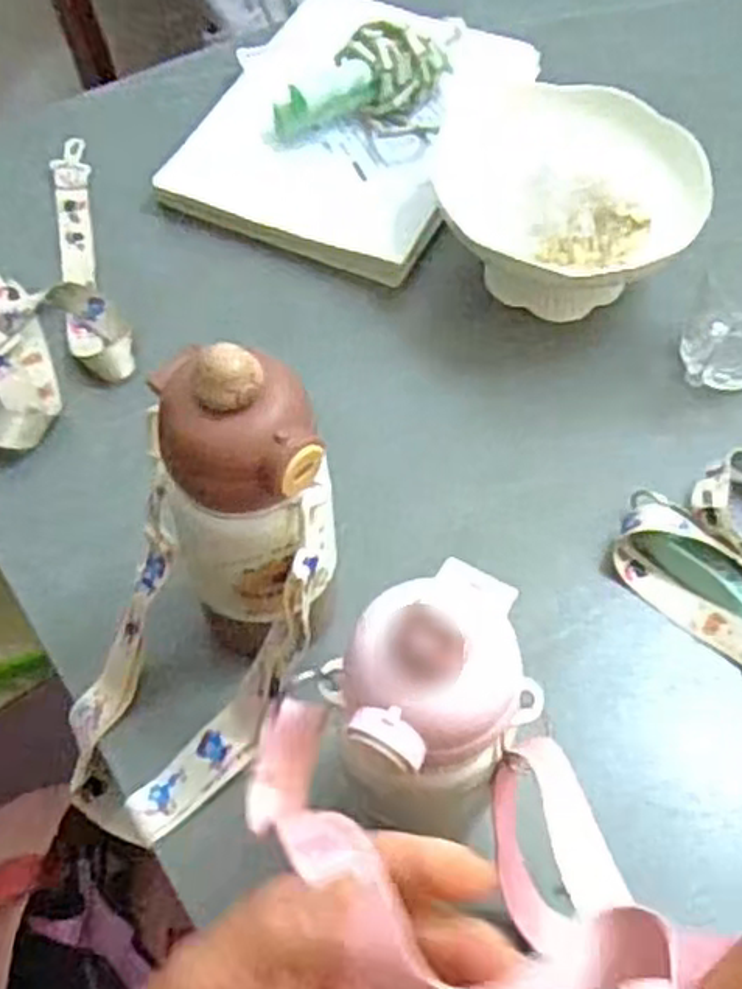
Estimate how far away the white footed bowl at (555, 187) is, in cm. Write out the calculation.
Edge pixels: (434, 191), (714, 191)
True size ~ 20.1 cm
Apparent size = 714 - 434 = 280 px
Focal length ~ 990 px
Distance = focal length * true size / apparent size = 990 * 20.1 / 280 = 71.1 cm
